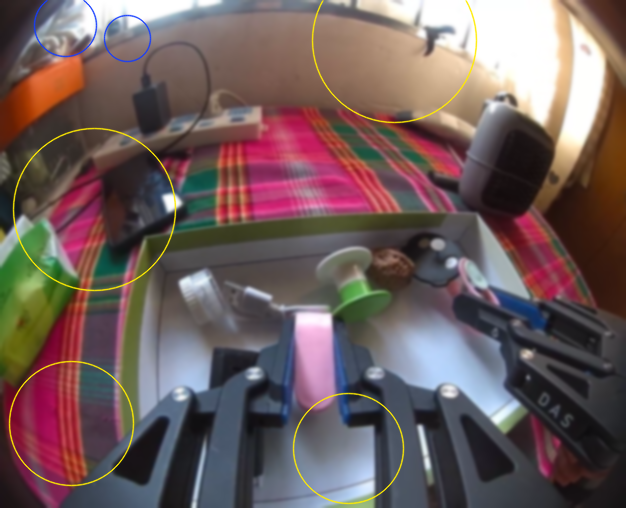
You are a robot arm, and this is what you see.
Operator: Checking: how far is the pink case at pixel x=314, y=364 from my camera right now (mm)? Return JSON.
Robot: {"estimate_mm": 96}
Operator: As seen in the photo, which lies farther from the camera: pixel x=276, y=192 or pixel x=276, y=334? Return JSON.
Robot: {"estimate": "pixel x=276, y=192"}
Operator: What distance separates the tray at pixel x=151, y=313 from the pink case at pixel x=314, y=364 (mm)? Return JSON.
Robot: {"estimate_mm": 94}
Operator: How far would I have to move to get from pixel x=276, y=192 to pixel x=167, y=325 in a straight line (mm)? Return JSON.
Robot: {"estimate_mm": 136}
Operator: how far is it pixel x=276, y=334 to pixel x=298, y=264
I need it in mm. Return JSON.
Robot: {"estimate_mm": 49}
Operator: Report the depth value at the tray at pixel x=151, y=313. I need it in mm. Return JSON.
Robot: {"estimate_mm": 112}
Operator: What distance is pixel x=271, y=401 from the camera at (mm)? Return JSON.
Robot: {"estimate_mm": 70}
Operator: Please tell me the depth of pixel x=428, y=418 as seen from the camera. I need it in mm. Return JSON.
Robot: {"estimate_mm": 62}
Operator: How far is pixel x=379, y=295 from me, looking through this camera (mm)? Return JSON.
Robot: {"estimate_mm": 116}
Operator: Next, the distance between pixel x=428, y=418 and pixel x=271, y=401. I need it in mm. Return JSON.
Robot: {"estimate_mm": 53}
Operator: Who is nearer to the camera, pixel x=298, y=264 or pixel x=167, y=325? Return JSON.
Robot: {"estimate": "pixel x=167, y=325"}
